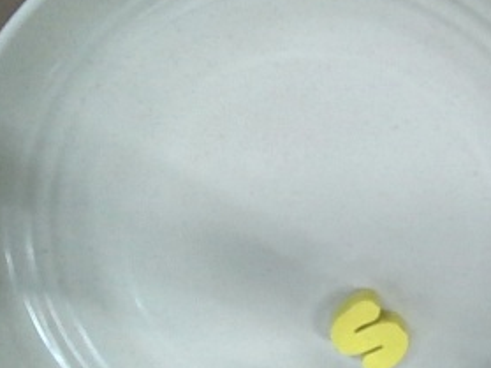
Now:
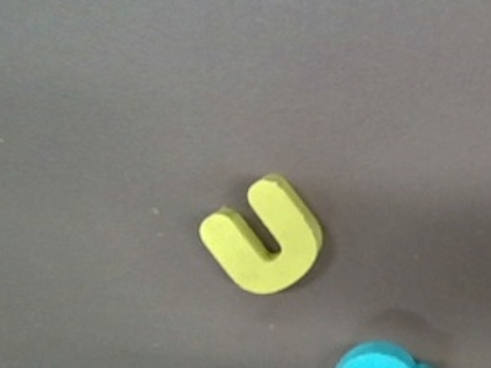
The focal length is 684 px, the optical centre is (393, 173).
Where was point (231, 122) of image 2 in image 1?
out of view
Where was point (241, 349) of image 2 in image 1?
out of view
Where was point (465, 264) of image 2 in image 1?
out of view
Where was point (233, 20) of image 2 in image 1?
out of view
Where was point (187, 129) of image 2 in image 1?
out of view
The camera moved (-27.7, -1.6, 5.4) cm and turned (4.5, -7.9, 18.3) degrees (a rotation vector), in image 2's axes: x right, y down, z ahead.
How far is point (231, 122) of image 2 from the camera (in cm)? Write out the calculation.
In image 1: out of view, so can't triangulate
Depth ≈ 16.4 cm
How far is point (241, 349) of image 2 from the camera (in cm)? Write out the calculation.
In image 1: out of view, so can't triangulate
Depth ≈ 17.4 cm
